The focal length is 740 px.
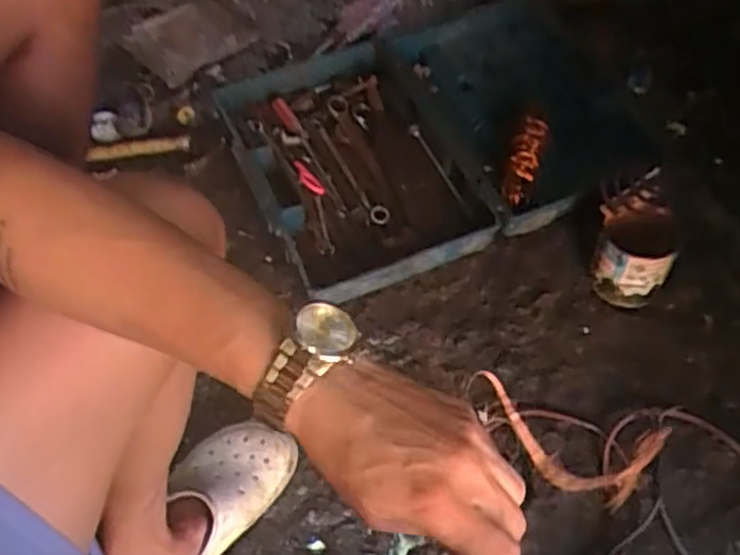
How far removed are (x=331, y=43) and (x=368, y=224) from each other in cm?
45.0

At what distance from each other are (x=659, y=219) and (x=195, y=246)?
73.4cm

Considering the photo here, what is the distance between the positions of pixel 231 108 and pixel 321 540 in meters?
0.721

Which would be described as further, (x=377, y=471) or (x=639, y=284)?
(x=639, y=284)

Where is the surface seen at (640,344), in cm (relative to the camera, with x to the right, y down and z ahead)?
(36.0, 8.9, 98.5)

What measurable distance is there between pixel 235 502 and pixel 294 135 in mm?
596

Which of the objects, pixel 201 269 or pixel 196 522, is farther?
pixel 196 522

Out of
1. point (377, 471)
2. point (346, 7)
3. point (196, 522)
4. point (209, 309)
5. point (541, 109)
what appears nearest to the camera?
point (377, 471)

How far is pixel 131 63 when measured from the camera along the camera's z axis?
4.196 ft

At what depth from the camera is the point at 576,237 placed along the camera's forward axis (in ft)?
3.424

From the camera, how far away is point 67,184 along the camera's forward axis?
1.376 ft

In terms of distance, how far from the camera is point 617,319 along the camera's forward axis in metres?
1.010

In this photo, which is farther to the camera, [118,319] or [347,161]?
[347,161]

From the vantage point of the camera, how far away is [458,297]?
1032 millimetres

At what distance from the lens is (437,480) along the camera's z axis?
0.361 metres

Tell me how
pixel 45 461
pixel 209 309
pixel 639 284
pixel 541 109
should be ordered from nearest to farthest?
1. pixel 209 309
2. pixel 45 461
3. pixel 639 284
4. pixel 541 109

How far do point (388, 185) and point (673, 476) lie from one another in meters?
0.558

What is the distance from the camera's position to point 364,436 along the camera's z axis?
1.229ft

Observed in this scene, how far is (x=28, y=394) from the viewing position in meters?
0.466

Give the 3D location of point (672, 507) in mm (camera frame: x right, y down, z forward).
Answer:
(355, 271, 871)

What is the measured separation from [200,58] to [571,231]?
739mm

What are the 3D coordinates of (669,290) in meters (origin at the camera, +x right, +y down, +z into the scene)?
(0.408, 0.018, 1.012)

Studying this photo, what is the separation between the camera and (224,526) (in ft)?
2.552
